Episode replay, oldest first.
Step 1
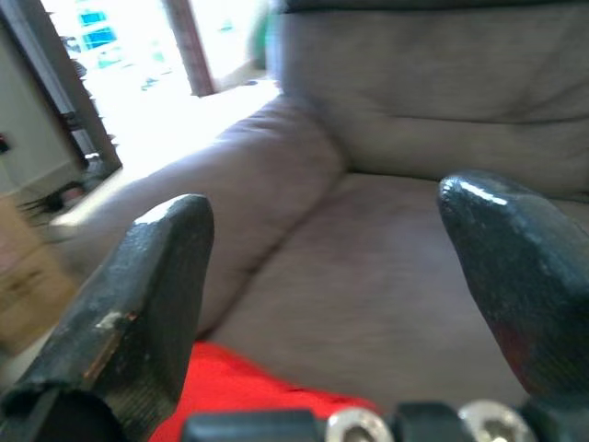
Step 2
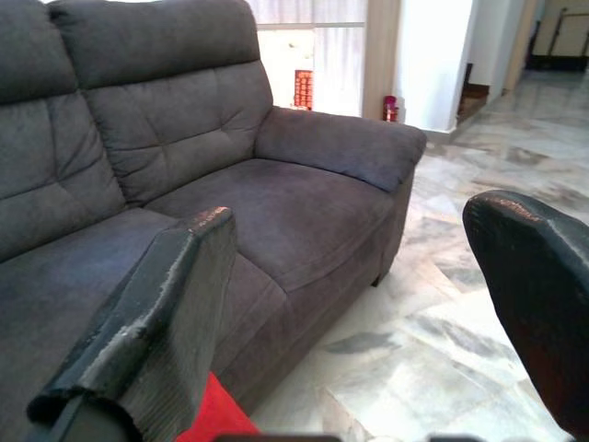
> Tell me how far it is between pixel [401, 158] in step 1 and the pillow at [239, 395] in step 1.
around 56.0 cm
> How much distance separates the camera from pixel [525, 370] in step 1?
around 6.9 cm
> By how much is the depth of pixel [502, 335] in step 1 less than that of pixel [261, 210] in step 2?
84.1 cm
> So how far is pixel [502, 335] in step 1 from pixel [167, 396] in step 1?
around 6.8 cm
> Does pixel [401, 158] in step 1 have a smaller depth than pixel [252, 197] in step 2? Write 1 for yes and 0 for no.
1
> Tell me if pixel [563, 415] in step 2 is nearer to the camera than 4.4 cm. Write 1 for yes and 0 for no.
0
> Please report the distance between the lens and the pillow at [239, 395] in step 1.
around 44.9 cm
